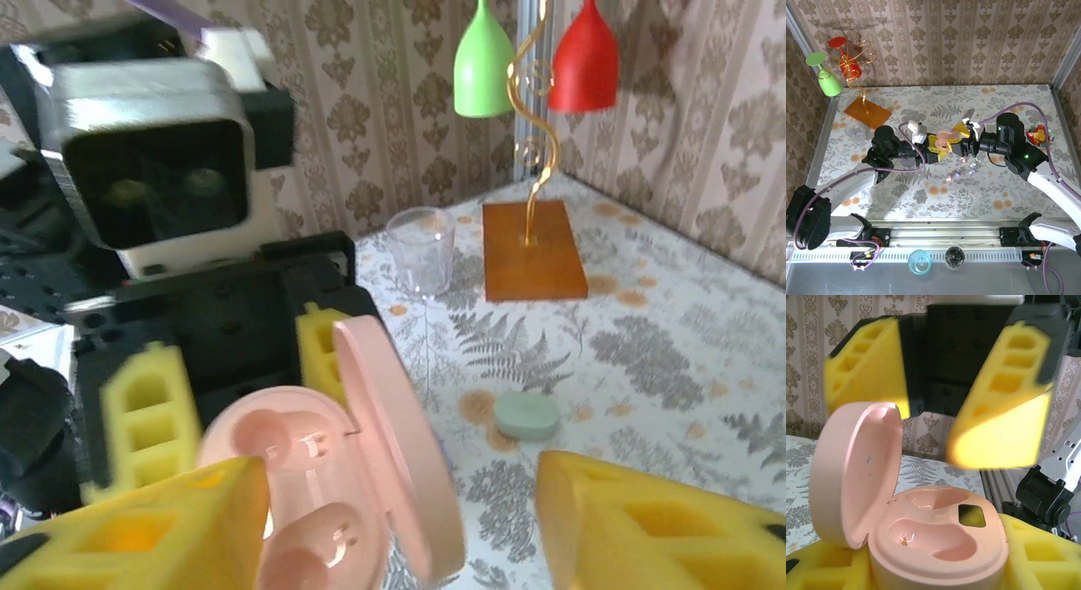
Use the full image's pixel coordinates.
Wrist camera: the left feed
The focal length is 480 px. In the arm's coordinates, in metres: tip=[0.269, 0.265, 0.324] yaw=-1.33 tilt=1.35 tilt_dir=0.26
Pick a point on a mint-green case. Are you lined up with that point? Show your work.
Mint-green case: at (529, 414)
Spot straight below the gripper: (402, 477)
Gap right in the picture ≈ 0.088 m
Gap up in the picture ≈ 0.221 m
Picture right, in the arm's axes = (cos(yaw), sin(yaw)) = (cos(-1.33), sin(-1.33)) = (0.238, -0.971)
Picture up, in the arm's axes = (-sin(yaw), cos(yaw)) = (0.971, 0.238)
Move = gap right × picture right + gap up × picture up = 0.088 × (0.238, -0.971) + 0.221 × (0.971, 0.238) = (0.236, -0.033) m
New position = tip + move = (0.269, 0.265) + (0.236, -0.033) = (0.505, 0.232) m
Distance to move = √(0.236² + (-0.033)²) = 0.238 m
Lined up (within 0.02 m)? 0.238 ≥ 0.02, so no
